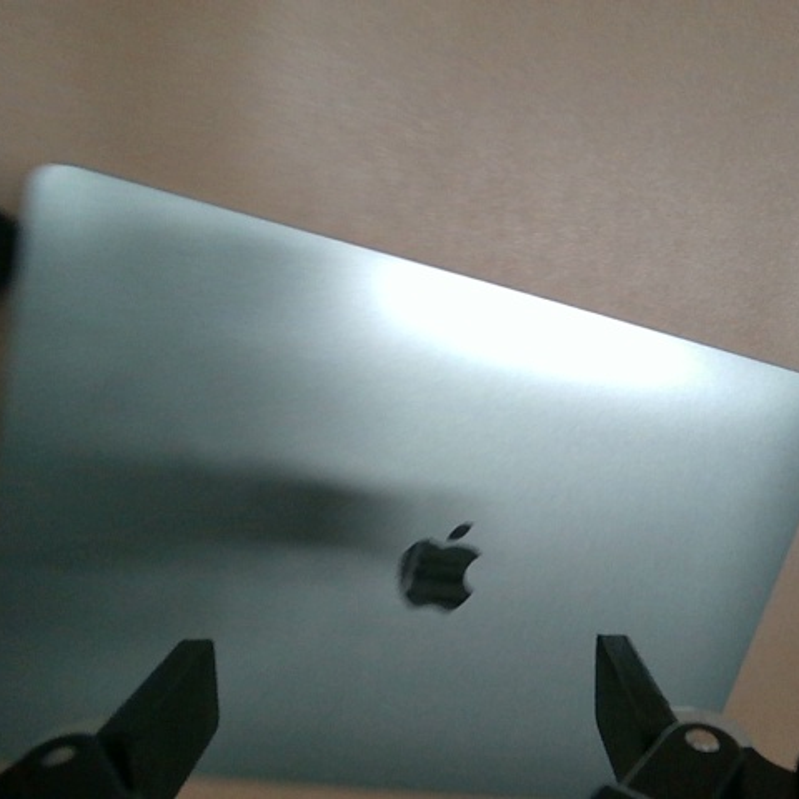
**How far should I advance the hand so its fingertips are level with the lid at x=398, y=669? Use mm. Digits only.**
86

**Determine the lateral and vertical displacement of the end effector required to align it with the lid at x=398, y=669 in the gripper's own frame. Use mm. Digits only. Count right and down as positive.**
-10, +50

